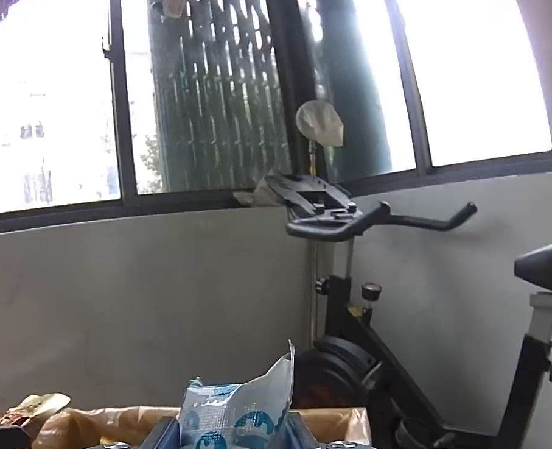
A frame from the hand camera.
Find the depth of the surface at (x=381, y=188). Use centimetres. Roughly 157.9 cm.
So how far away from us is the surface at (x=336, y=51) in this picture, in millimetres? Approximately 1781 mm.
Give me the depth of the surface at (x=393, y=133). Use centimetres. Around 157.5 cm.
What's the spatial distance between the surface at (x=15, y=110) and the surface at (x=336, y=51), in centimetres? About 122.1 cm apart.
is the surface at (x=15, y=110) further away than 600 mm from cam Yes.
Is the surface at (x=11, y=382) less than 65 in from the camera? Yes.
